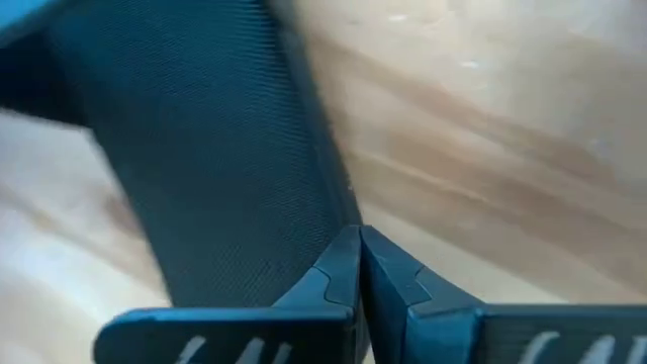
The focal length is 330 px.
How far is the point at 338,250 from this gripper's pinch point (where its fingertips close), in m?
0.027

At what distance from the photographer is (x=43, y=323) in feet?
0.642

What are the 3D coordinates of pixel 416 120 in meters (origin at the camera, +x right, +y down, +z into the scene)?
(0.036, -0.025, 0.134)

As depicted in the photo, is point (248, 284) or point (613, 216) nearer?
point (613, 216)

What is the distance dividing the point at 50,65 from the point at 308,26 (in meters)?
0.133

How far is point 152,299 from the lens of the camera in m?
0.176

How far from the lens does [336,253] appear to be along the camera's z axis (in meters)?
0.082

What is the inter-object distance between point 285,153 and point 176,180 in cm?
5.8

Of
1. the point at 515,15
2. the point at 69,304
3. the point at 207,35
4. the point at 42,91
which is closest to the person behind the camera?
the point at 515,15

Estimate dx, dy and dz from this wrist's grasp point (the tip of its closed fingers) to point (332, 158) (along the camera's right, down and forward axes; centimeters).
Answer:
(-0.9, -2.9, 3.3)

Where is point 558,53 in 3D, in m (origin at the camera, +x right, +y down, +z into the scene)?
(0.085, -0.048, 0.119)

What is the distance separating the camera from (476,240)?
0.444ft

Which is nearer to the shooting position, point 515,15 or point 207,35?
point 515,15

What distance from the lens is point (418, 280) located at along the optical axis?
0.068m

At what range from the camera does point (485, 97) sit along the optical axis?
0.127 meters

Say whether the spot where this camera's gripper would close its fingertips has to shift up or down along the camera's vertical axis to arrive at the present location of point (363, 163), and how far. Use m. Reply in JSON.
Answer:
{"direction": "up", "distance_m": 0.027}

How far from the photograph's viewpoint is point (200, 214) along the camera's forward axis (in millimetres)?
159

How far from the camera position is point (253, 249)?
0.511 ft

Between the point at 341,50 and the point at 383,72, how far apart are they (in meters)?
0.020

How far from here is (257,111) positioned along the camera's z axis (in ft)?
0.472

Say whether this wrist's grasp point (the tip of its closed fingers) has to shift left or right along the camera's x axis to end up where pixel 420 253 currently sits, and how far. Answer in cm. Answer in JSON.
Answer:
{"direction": "right", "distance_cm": 2.9}

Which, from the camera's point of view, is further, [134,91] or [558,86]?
[134,91]

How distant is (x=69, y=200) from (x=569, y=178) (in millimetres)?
242

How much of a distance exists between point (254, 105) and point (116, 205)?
96mm

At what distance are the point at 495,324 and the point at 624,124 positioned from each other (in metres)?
0.128

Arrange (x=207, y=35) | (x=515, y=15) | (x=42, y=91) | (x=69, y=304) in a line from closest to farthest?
(x=515, y=15) < (x=207, y=35) < (x=42, y=91) < (x=69, y=304)

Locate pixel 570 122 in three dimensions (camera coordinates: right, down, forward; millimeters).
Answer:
(91, -22, 122)
